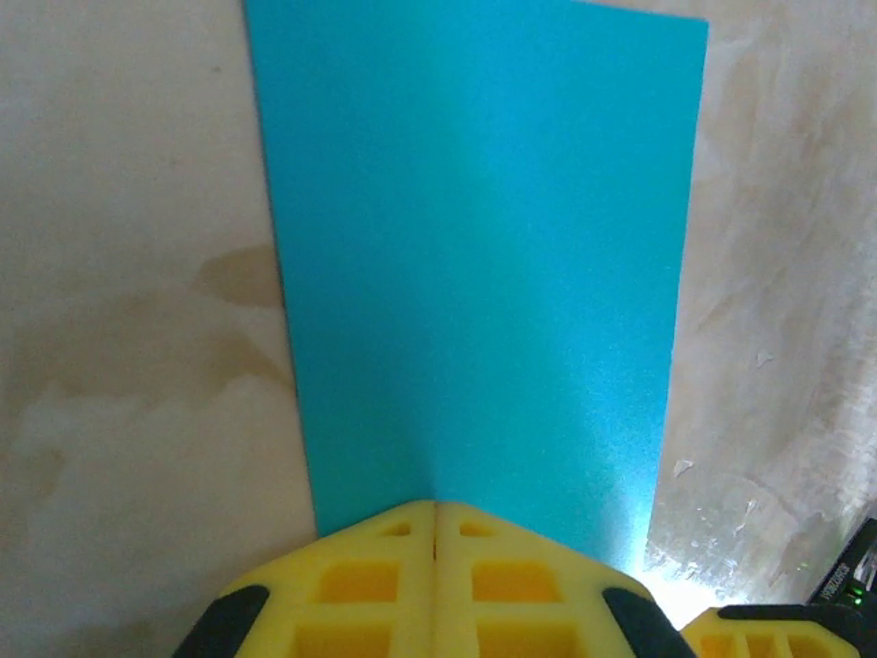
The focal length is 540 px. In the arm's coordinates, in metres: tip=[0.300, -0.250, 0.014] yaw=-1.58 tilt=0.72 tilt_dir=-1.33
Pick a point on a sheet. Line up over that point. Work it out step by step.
Sheet: pixel (480, 247)
Where the gripper would land: (427, 525)
Gap right in the picture ~ 0.010 m
Gap up in the picture ~ 0.048 m
Picture right, in the arm's axes = (cos(yaw), sin(yaw)) = (cos(-1.58), sin(-1.58)) = (-0.009, -1.000)
Picture up, in the arm's axes = (-sin(yaw), cos(yaw)) = (1.000, -0.009)
Move = gap right * picture right + gap up * picture up = 0.010 * (-0.009, -1.000) + 0.048 * (1.000, -0.009) = (0.048, -0.010) m
Goal = tip + move = (0.300, -0.250) + (0.048, -0.010) = (0.348, -0.260) m
Length of the move = sqrt(0.048**2 + (-0.010)**2) = 0.049 m
Lined up already (within 0.02 m)? 0.049 >= 0.02, so no
